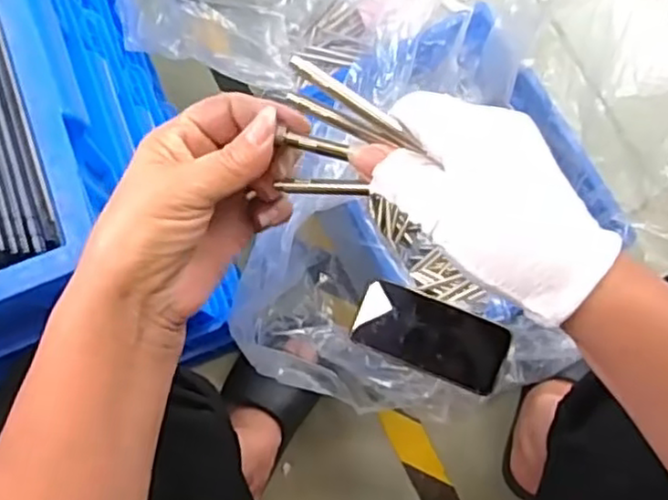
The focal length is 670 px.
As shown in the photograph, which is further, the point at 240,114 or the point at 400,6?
the point at 400,6

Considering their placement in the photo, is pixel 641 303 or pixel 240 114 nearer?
pixel 641 303

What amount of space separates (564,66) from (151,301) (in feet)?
1.969

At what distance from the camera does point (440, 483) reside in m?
0.790

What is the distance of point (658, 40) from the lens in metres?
0.641

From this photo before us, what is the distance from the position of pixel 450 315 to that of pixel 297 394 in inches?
7.67

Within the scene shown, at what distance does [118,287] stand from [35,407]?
71 mm

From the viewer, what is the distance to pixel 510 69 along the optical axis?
70.9 centimetres

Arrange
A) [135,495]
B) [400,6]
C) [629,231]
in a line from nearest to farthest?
[135,495], [400,6], [629,231]

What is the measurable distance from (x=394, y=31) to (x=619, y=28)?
0.792 feet

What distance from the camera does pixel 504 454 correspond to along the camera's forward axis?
78.9 cm

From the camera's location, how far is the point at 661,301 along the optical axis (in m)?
0.271

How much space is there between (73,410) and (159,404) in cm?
4.5

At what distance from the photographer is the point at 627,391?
0.303 meters

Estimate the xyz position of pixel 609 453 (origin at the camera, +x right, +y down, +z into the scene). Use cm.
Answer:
(17.4, 12.9, 42.8)

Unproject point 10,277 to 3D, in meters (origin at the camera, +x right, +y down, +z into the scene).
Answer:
(-0.170, 0.015, 0.355)

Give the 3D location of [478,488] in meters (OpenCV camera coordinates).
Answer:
(0.173, 0.285, 0.806)

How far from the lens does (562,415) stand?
20.67 inches

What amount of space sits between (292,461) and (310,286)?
8.37 inches

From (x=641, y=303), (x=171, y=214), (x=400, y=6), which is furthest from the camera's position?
(x=400, y=6)

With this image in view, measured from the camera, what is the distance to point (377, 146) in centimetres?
30.8

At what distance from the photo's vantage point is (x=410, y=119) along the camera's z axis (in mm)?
305

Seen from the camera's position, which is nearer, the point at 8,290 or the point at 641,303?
the point at 641,303
